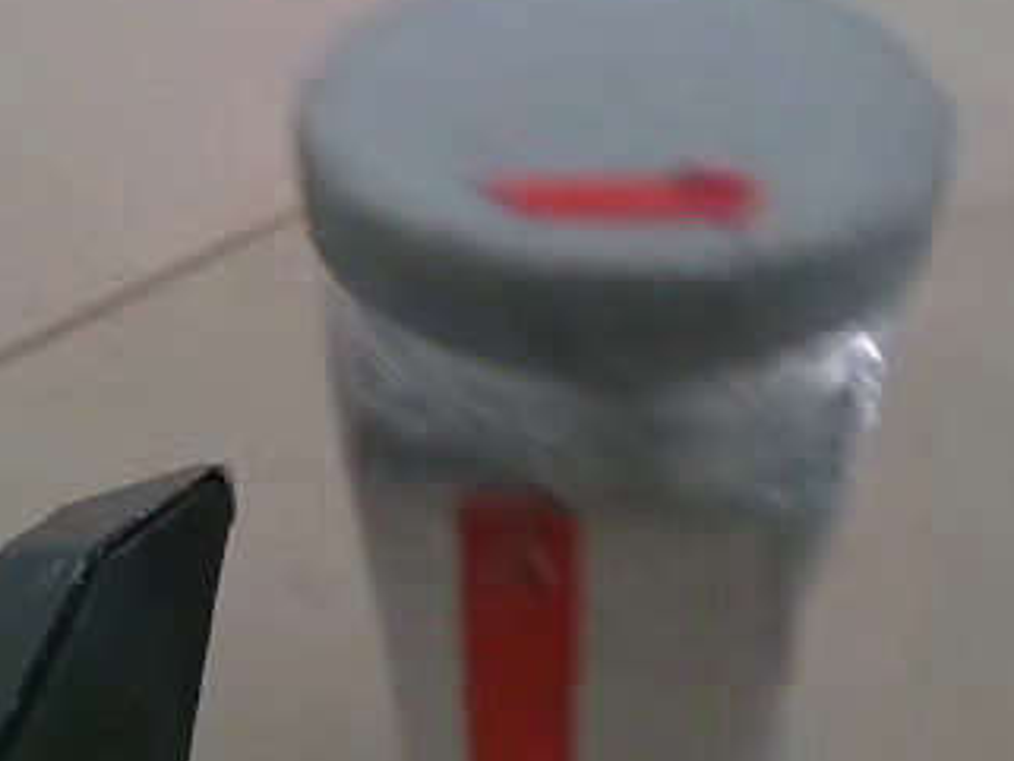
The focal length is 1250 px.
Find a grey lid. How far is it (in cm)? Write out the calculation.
Pixel: (567, 71)
Opposite edges: (304, 168), (946, 168)
Apparent size = 946 − 304 = 642 px
True size ≈ 4.3 cm
Distance = focal length × true size / apparent size = 1250 × 4.3 / 642 = 8.4 cm
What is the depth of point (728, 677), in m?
0.11
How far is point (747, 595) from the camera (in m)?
0.10
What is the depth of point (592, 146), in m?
0.08
